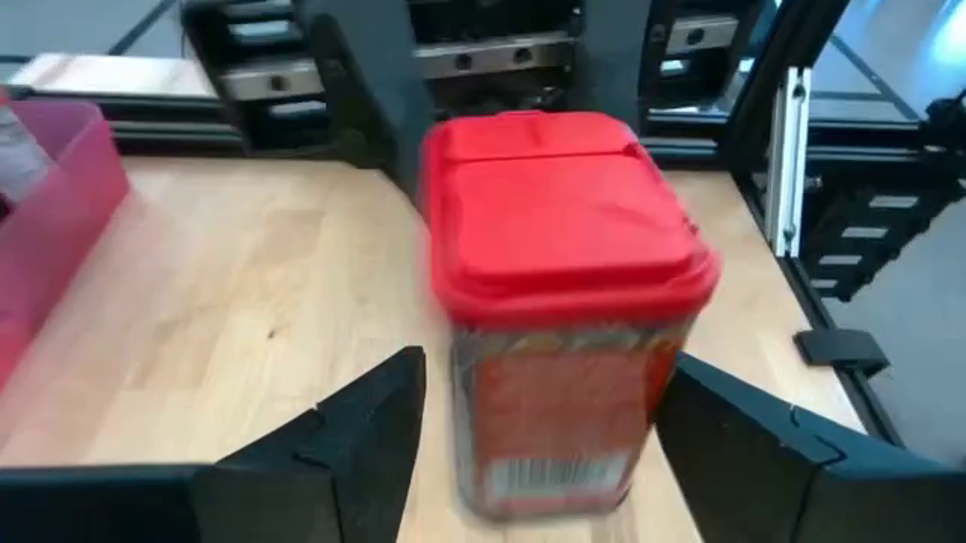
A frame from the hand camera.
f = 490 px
Expressed in the hand's own frame, the displacement to the jar is 0.0 in to the right, 1.1 in up and 1.3 in back.
